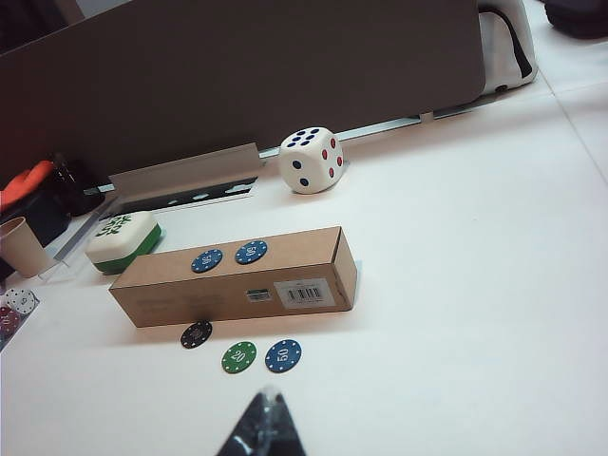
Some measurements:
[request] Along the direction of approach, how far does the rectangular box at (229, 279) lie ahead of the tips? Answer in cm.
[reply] 31.1 centimetres
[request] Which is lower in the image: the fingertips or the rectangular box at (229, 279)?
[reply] The fingertips
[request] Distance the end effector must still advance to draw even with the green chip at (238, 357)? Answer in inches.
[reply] 10.0 inches
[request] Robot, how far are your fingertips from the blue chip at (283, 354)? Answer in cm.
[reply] 35.7 centimetres
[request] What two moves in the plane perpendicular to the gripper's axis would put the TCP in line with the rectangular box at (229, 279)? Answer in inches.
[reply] 3.4 inches to the left; 8.5 inches down
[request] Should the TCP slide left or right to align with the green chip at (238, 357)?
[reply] Left
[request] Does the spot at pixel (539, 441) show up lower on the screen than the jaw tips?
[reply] Yes
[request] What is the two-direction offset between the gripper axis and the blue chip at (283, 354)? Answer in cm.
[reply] 2.3 centimetres to the left; 26.0 centimetres down
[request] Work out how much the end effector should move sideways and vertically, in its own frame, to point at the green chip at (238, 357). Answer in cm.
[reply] 7.1 centimetres to the left; 27.7 centimetres down
